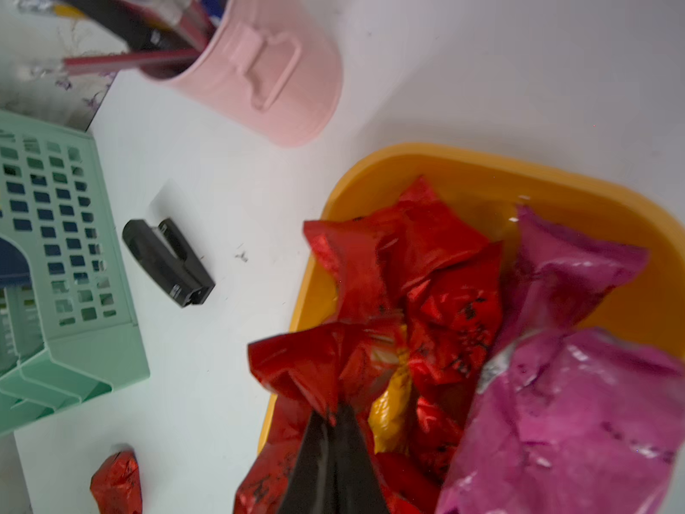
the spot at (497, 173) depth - 13.9 cm
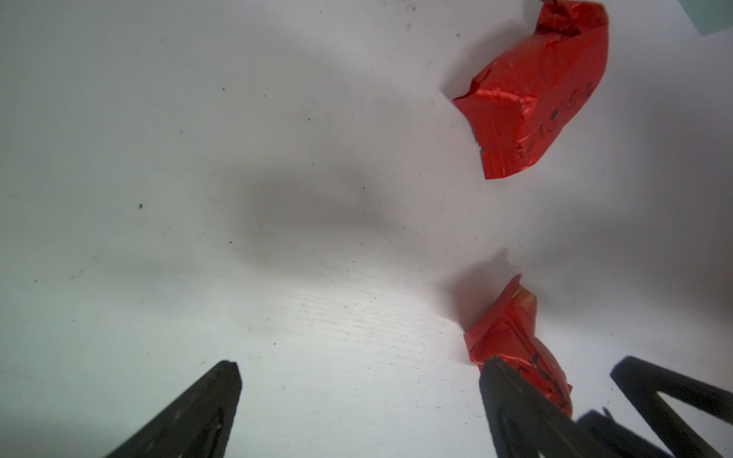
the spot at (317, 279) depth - 14.1 cm
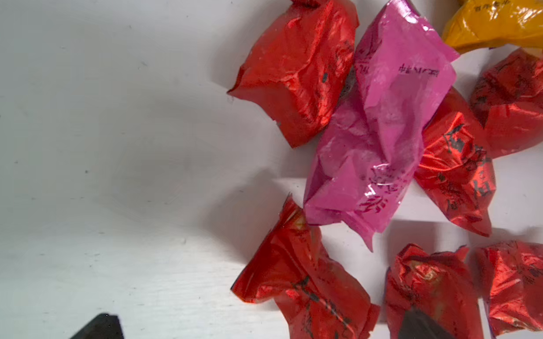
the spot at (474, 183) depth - 18.1 cm
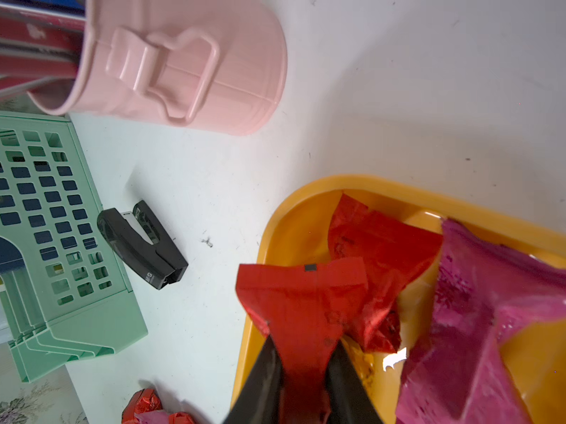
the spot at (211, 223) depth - 23.7 cm
